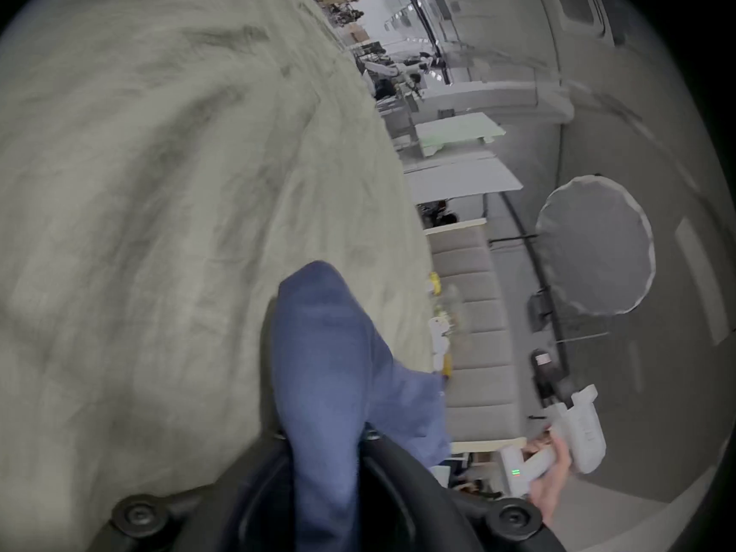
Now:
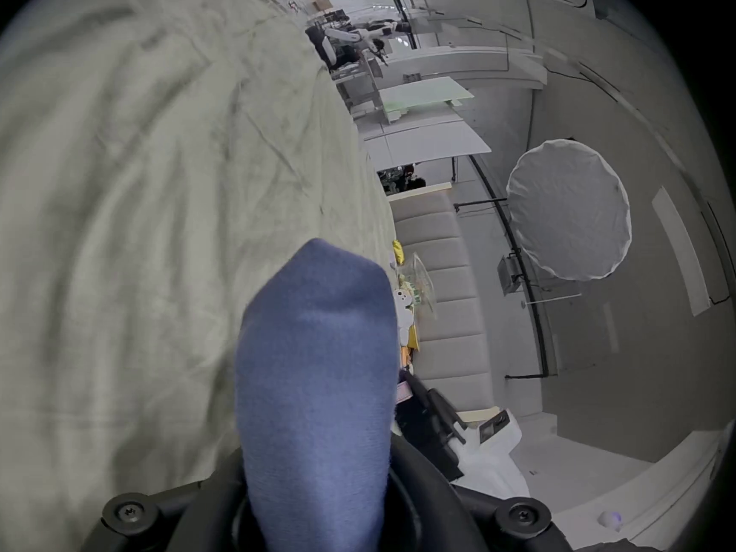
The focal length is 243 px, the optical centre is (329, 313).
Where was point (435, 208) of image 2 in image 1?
[470, 243]
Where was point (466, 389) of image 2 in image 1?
[494, 418]
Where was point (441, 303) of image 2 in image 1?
[475, 334]
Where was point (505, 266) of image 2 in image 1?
[534, 304]
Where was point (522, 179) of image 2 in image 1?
[551, 215]
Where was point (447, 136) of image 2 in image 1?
[479, 172]
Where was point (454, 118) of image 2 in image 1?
[487, 154]
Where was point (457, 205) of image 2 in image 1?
[490, 241]
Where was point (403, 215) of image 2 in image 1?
[440, 248]
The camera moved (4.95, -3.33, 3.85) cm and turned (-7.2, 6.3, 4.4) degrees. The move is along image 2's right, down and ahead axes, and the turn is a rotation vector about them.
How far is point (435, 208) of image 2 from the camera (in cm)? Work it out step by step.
Same point in image 1: (470, 243)
Lens distortion: too large to triangulate
Depth ~ 111.0 cm
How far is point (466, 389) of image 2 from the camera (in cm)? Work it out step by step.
Same point in image 1: (494, 418)
Lens distortion: too large to triangulate
Depth ~ 85.3 cm
